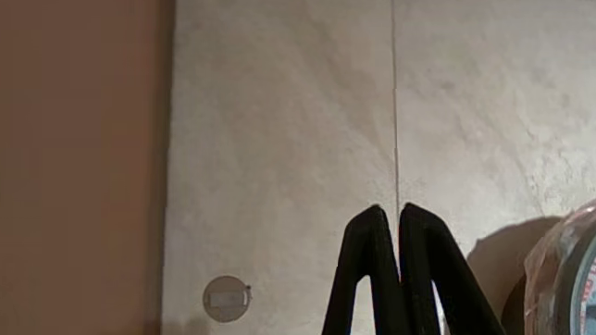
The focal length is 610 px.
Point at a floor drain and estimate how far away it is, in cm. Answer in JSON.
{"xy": [229, 293], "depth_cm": 78.2}
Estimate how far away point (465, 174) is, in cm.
81.2
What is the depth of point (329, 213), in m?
0.80
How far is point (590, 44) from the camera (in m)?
0.84
